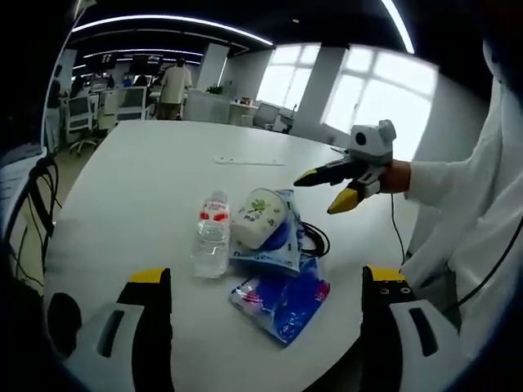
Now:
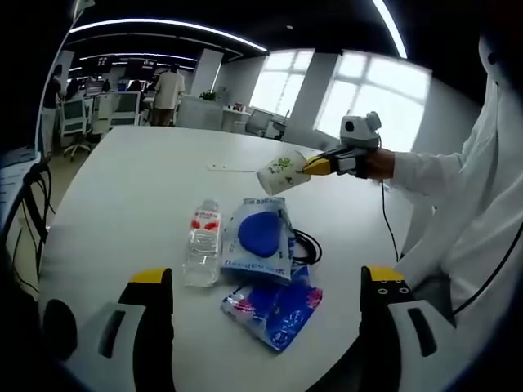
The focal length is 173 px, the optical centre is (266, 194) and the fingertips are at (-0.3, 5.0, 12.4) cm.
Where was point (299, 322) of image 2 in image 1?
[306, 315]
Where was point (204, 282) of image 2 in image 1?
[213, 273]
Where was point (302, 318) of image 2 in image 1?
[310, 310]
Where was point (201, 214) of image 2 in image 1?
[210, 205]
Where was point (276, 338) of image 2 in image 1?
[283, 330]
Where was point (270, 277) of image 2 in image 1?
[278, 268]
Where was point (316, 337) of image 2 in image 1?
[323, 330]
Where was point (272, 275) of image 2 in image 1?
[281, 267]
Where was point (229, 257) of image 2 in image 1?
[238, 249]
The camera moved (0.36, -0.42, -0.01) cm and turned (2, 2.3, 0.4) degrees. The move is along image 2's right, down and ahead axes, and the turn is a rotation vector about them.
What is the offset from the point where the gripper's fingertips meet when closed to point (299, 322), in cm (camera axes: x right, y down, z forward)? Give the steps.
Same point in image 1: (306, 315)
Lens distortion: too large to triangulate
Depth ~ 19.0 cm
Right of the camera ~ 4.6 cm
Down from the camera ~ 18.2 cm
Offset = (right, down, depth) - fingertips = (4.6, 18.2, 19.0) - (-0.3, 5.0, 12.4) = (4.9, 13.2, 6.6) cm
Between the fingers? no
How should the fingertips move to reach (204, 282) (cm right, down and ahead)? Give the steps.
Same point in image 1: (213, 273)
Lens distortion: too large to triangulate
Depth ~ 20.3 cm
Right of the camera ~ -8.5 cm
Down from the camera ~ 12.1 cm
Offset = (right, down, depth) - fingertips = (-8.5, 12.1, 20.3) - (-0.3, 5.0, 12.4) = (-8.2, 7.1, 7.9) cm
Between the fingers? no
